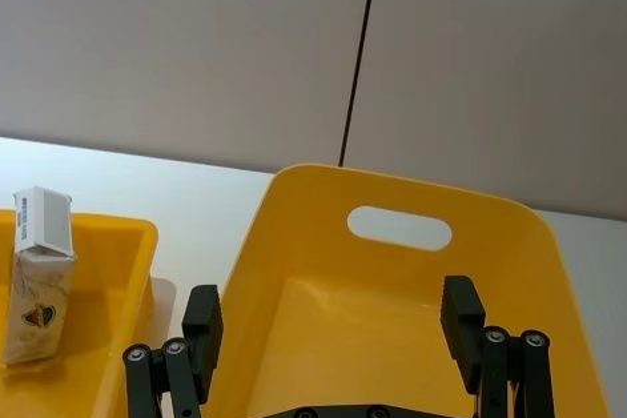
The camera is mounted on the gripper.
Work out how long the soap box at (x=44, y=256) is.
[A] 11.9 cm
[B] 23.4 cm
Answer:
A
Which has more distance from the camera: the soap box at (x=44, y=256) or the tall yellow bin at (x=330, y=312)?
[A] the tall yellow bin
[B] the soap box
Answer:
A
